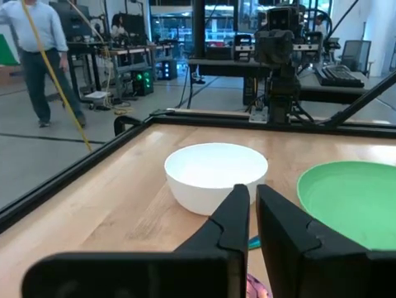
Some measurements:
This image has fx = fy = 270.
> What's the approach-axis offset to the bowl located at [215, 173] from the fingertips?
(1) 13.3 in
(2) 35.7 in
(3) 21.7 in
(4) 8.1 in
(1)
> Lateral offset direction of the bowl located at [215, 173] relative to the TCP: left or right?
(1) right
(2) left
(2)
